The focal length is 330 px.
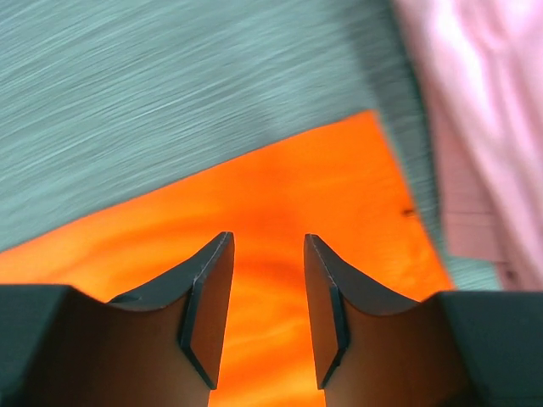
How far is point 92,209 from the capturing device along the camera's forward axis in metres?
0.234

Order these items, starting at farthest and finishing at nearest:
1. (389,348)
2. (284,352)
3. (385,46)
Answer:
(284,352) > (385,46) > (389,348)

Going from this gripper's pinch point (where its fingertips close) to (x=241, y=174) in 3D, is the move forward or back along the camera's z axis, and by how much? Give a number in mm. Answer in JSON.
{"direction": "forward", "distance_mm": 67}

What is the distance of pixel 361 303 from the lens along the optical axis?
7.1 cm

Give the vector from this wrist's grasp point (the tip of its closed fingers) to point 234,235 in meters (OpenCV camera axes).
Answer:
(-0.023, 0.003, 0.071)

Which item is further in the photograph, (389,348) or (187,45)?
(187,45)

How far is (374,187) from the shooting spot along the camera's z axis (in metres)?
0.204

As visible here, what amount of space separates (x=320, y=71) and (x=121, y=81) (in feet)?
0.434

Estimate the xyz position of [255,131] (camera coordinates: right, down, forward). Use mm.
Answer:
(-11, -46, 212)

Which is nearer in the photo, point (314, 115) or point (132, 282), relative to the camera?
point (314, 115)

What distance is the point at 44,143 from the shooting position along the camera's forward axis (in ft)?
0.771

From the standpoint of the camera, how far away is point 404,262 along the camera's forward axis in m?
0.205

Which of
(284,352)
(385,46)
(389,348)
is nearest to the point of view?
(389,348)

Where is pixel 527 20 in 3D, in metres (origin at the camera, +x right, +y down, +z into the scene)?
(0.081, -0.058, 0.105)

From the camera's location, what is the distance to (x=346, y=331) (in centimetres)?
6.8

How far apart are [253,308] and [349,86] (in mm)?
155

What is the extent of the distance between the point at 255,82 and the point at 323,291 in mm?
155

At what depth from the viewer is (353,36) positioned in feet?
0.650

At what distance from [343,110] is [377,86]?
2.4cm

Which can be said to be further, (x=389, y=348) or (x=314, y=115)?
(x=314, y=115)

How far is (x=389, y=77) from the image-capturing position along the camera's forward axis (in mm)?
198

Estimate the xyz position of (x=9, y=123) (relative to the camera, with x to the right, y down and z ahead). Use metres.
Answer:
(-0.190, -0.058, 0.237)

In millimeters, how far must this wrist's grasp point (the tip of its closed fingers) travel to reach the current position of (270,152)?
81

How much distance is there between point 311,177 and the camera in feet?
0.688

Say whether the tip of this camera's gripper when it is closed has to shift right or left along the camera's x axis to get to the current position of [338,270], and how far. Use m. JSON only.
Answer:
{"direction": "right", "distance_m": 0.023}

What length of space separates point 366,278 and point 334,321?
0.023m

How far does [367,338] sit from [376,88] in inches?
6.99
